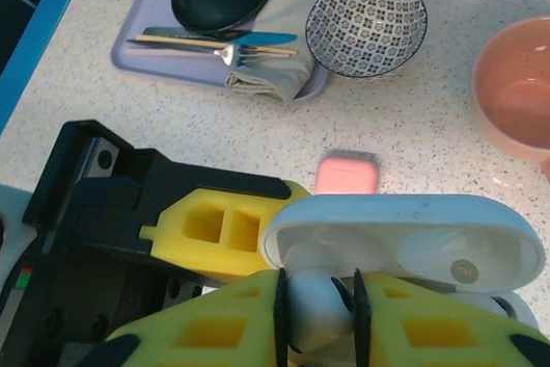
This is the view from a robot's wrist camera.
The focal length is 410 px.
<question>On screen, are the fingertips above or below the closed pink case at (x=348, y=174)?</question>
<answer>In the image, the fingertips are below the closed pink case at (x=348, y=174).</answer>
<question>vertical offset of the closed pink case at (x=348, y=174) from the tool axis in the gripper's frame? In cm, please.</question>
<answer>The up/down offset of the closed pink case at (x=348, y=174) from the tool axis, in the end effector's frame, is 12.8 cm down.</answer>
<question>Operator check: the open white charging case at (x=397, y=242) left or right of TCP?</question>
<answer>I'm going with right.</answer>
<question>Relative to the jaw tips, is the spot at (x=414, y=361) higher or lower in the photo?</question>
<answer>In the photo, the spot at (x=414, y=361) appears lower than the jaw tips.</answer>
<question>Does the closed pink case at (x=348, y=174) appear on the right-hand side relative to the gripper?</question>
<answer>Yes</answer>
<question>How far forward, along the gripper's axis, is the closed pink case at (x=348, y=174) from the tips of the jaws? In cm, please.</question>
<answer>The closed pink case at (x=348, y=174) is 26.8 cm ahead.</answer>
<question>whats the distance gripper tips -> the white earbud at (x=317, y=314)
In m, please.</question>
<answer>roughly 0.009 m</answer>
